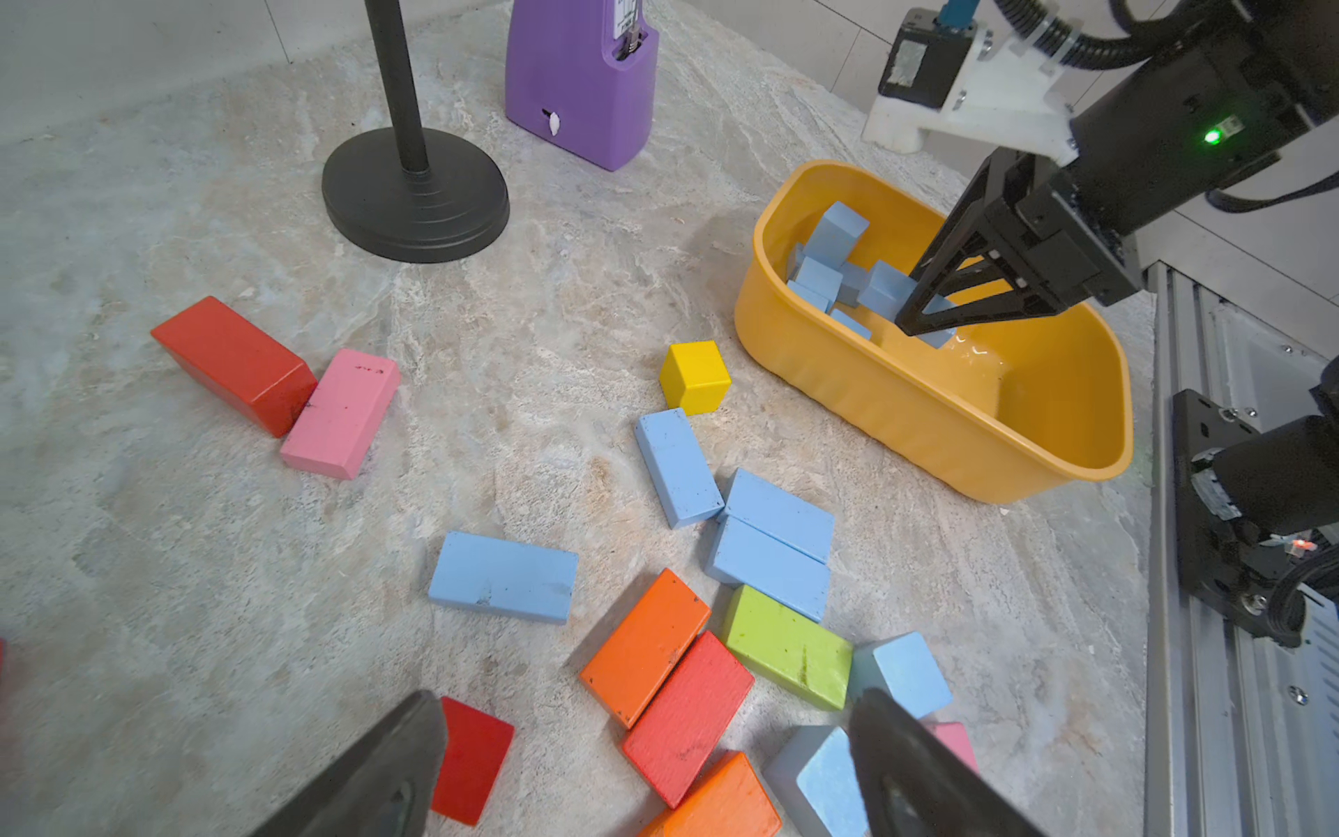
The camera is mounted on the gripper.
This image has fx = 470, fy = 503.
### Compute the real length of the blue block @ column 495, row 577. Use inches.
around 2.2 inches

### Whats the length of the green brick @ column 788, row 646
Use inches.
around 2.4 inches

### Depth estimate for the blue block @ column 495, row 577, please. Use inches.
around 7.8 inches

